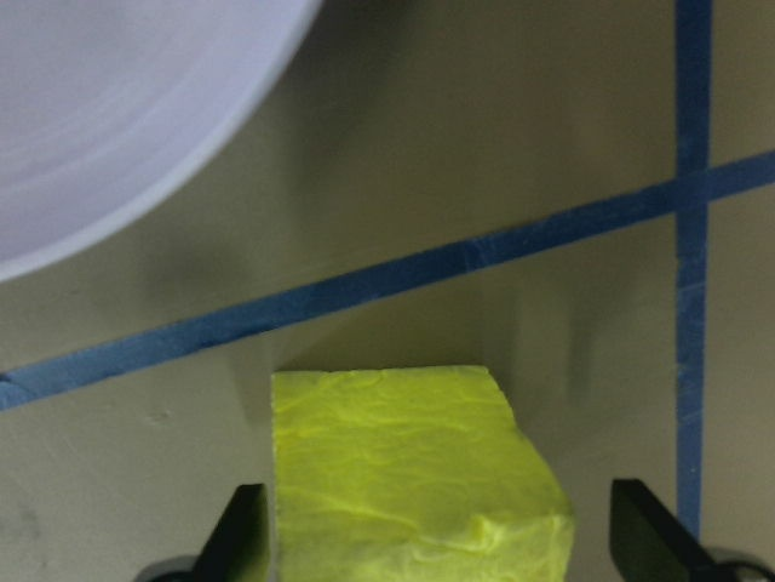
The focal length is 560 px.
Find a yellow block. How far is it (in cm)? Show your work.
Position in the image: (409, 479)
Edges: (275, 474), (551, 474)
Size in the image = 551 − 275 = 276 px
True size ≈ 6.0 cm
Depth = focal length × true size ÷ size in the image = 560 × 6.0 ÷ 276 = 12.2 cm
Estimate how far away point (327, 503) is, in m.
0.11
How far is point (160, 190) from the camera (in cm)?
10.3
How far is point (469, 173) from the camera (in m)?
0.14
